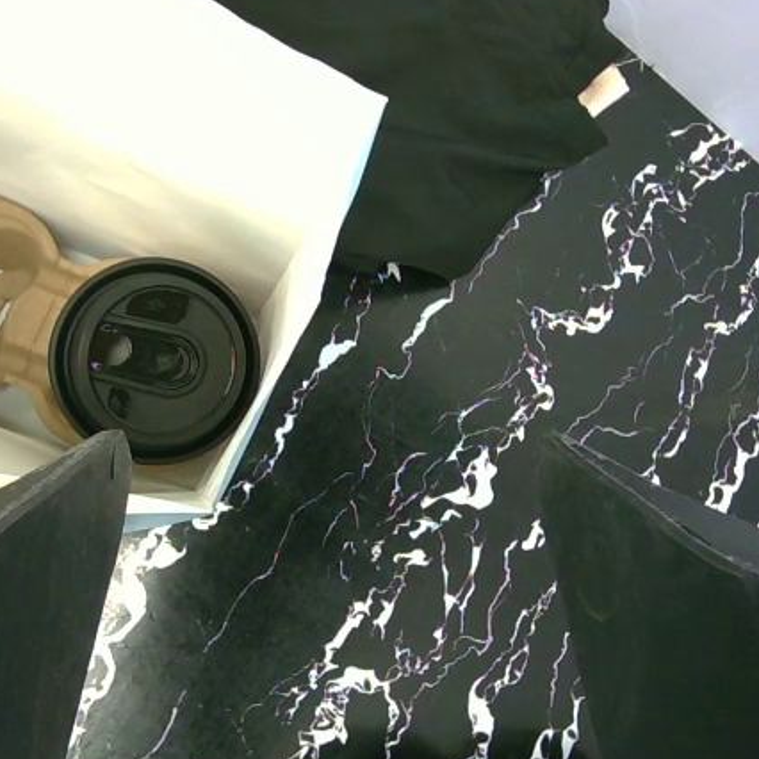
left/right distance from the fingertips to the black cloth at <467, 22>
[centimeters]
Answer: right: 8.4
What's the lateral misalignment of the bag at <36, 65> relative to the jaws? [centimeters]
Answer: left: 10.0
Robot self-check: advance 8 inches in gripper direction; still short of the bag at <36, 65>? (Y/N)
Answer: N.
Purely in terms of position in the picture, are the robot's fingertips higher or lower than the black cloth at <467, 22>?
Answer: Lower.
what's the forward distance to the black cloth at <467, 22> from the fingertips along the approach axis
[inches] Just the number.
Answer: 14.2
